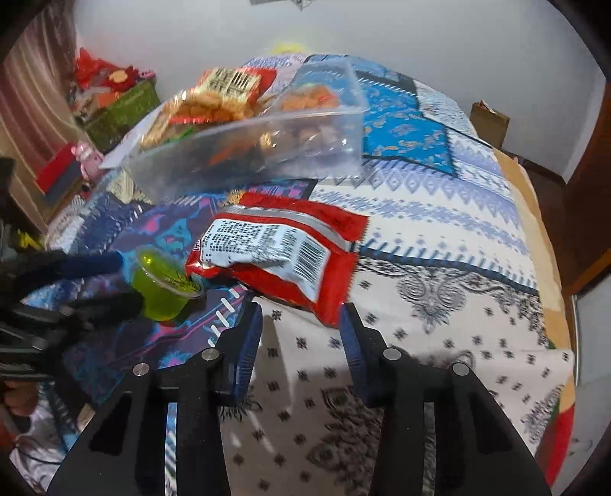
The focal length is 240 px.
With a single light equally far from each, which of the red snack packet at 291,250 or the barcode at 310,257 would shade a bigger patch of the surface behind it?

the red snack packet

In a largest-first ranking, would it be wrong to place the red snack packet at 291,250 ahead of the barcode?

no

